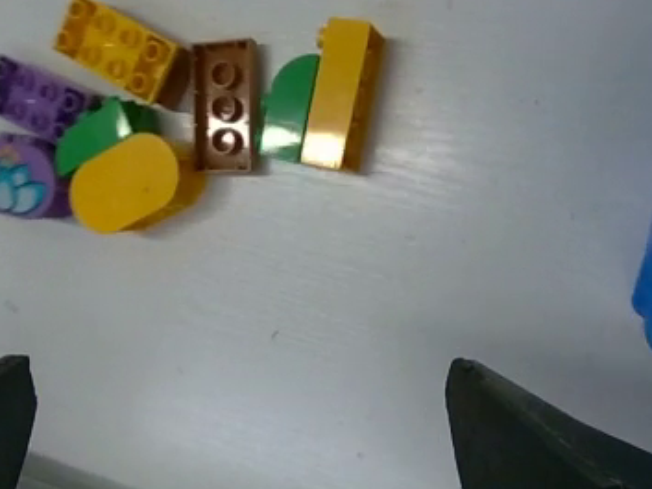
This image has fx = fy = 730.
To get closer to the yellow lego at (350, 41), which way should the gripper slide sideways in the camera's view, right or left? right
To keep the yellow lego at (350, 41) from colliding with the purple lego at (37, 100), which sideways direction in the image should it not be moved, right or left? left
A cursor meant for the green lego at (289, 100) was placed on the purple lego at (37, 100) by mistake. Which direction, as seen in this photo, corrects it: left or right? right
